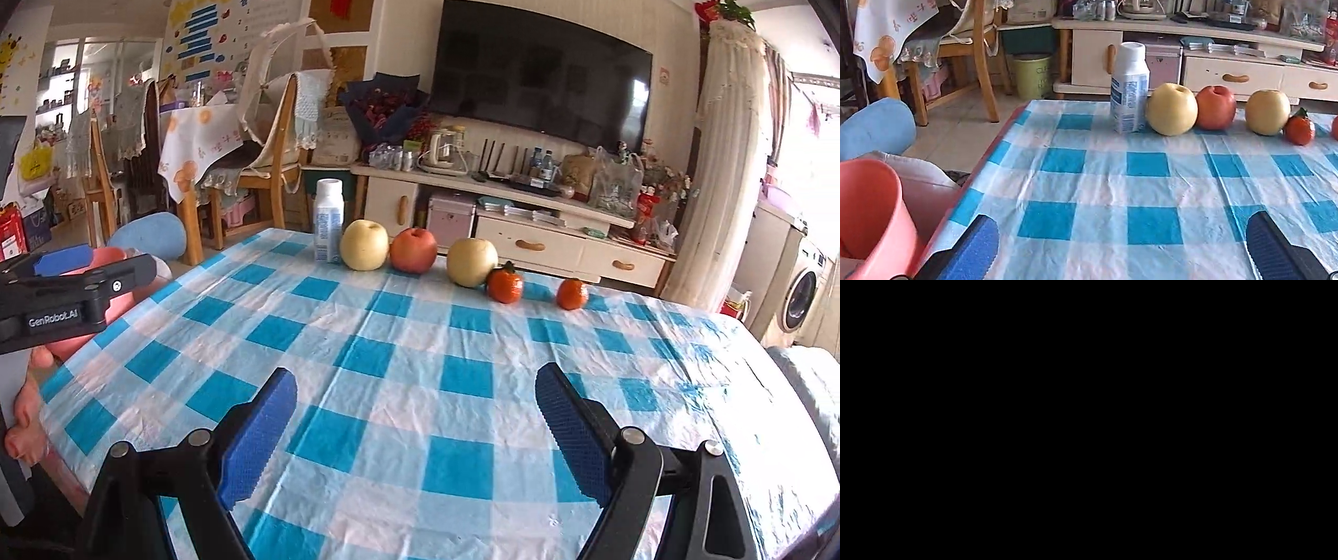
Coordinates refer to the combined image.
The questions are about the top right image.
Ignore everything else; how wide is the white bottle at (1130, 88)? 5.7 cm.
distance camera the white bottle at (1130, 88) 44.9 cm.
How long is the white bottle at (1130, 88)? 13.8 cm.
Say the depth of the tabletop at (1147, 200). 34.9 cm.
